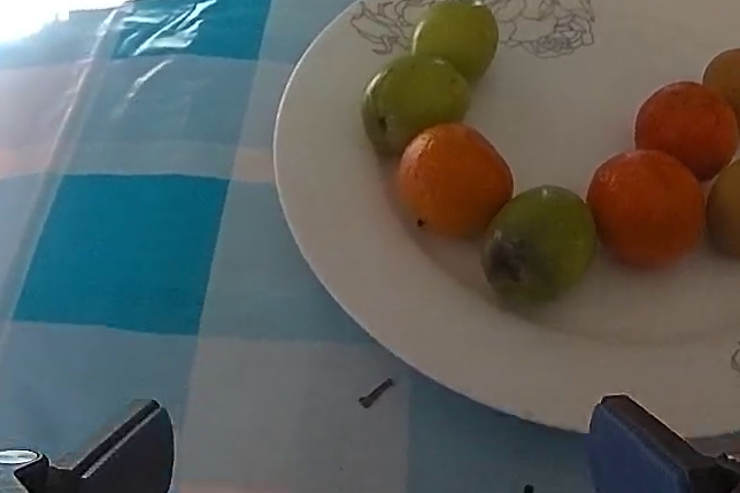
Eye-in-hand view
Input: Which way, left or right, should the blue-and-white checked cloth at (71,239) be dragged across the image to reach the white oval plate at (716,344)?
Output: right
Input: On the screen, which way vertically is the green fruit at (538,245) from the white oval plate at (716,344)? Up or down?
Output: up
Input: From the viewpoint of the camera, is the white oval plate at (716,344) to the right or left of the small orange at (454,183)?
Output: right
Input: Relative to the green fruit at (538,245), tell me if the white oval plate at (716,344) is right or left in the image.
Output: right
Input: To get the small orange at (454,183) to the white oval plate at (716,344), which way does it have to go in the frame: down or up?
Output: down
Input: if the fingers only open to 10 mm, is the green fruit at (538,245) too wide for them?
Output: yes
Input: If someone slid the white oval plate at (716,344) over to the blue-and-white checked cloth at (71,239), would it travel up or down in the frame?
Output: up
